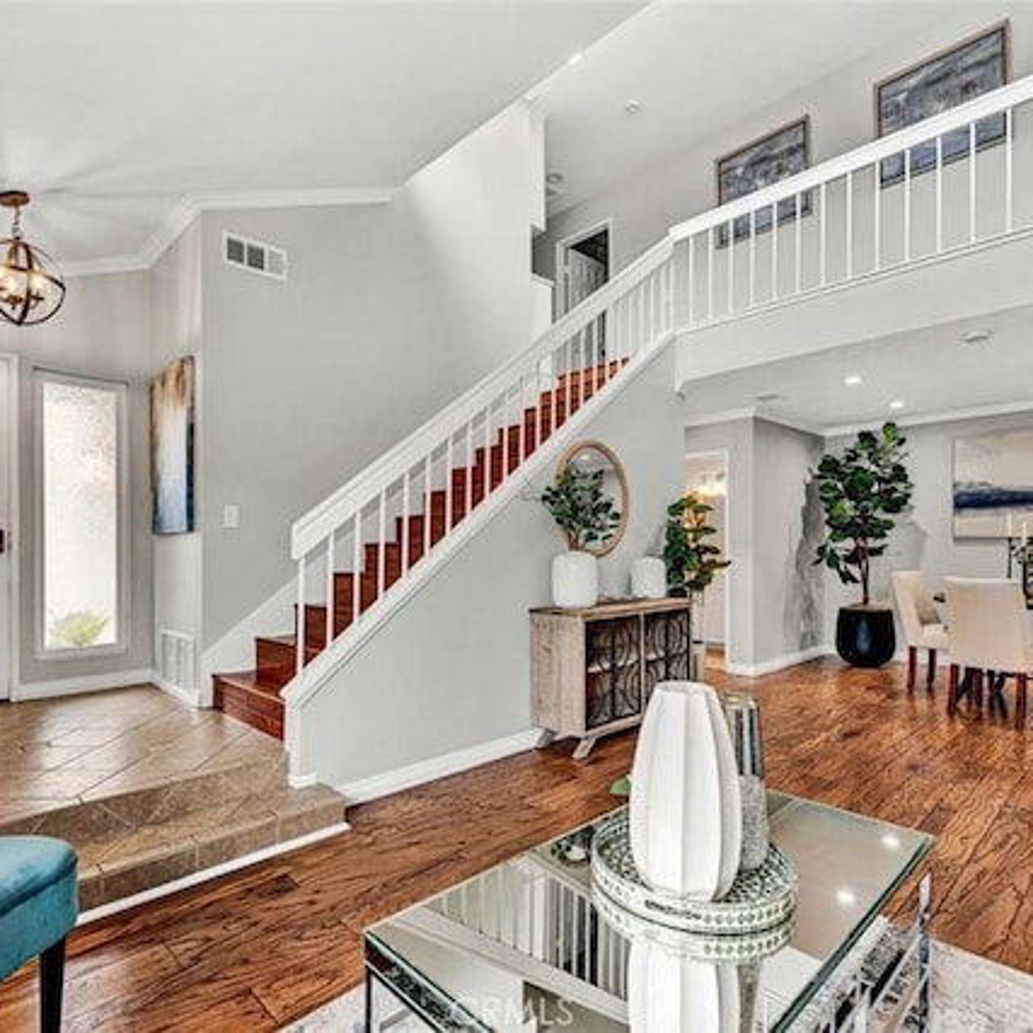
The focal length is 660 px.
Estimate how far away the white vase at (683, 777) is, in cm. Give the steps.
Edge pixels: (685, 680), (683, 899)
True span ≈ 40.2 cm
Span in the image = √((685 − 683)² + (899 − 680)²) = 219 px
Distance from the camera = focal length × true span / span in the image = 660 × 40.2 / 219 = 121.2 cm
